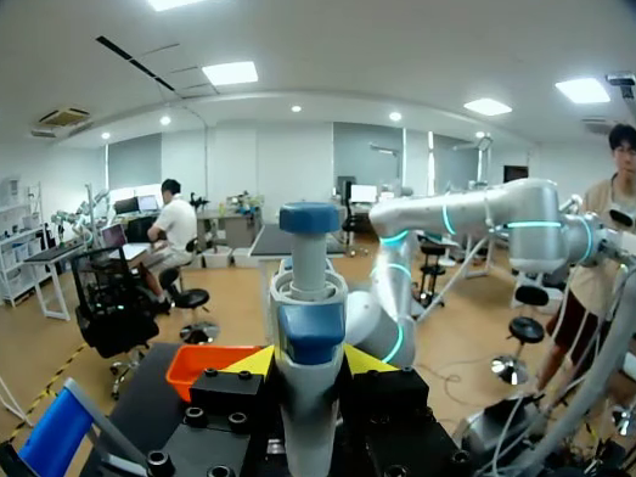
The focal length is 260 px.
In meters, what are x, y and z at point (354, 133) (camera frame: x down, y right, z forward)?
(-2.248, 0.789, 5.167)

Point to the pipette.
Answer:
(309, 313)

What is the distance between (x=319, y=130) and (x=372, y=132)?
119.4 centimetres

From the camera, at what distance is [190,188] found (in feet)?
16.149

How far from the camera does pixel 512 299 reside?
2452 mm

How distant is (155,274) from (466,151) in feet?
21.916

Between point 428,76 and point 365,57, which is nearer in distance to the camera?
point 365,57

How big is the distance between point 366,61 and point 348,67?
0.273m

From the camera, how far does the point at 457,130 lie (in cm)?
482.4

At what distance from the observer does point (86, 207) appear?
2116mm

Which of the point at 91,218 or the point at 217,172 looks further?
the point at 217,172

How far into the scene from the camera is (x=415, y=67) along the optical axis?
2353 millimetres

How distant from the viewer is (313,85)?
3228mm

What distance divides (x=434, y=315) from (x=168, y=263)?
2.712m

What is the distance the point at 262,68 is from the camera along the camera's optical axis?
2.512 metres

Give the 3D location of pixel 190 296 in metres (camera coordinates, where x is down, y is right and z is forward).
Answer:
(0.478, -1.068, 1.942)

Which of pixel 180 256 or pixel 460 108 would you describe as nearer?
pixel 180 256

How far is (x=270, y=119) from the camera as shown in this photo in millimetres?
4747
